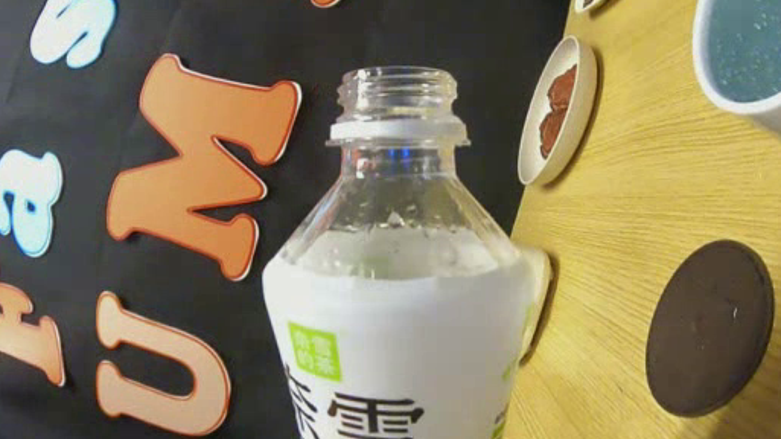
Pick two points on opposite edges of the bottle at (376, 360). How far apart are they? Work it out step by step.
Physical size ≈ 4.9 cm
Edge pixels: (287, 377), (524, 332)
Apparent size = √((524 - 287)² + (377 - 332)²) = 241 px
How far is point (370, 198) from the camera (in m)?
0.098
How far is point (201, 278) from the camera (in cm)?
76.3
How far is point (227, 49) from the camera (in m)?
0.735
